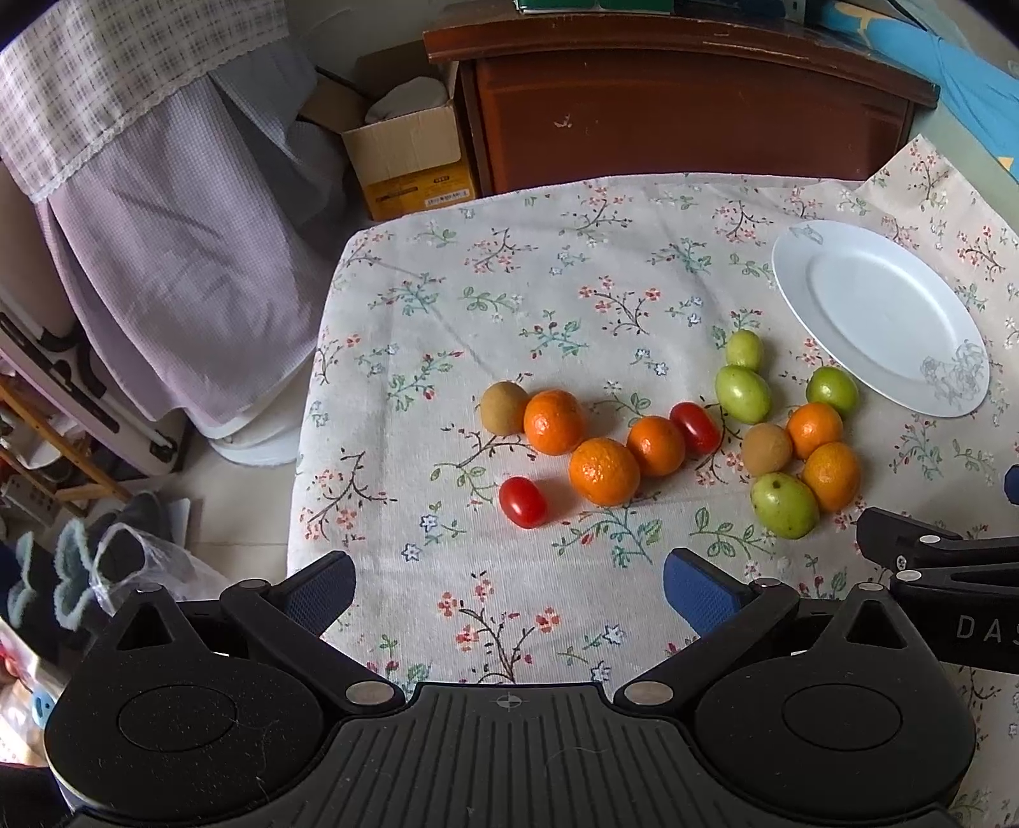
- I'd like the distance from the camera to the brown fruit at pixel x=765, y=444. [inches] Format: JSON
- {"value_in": 8.2}
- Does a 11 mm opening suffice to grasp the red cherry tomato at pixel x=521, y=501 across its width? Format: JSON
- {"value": false}
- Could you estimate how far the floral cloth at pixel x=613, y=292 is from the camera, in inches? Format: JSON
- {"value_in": 12.0}
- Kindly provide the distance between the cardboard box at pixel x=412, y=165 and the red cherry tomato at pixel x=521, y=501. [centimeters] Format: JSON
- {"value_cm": 42.2}
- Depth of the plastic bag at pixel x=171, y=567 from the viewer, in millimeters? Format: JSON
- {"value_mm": 433}
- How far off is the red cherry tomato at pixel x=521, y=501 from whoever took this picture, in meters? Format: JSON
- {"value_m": 0.216}
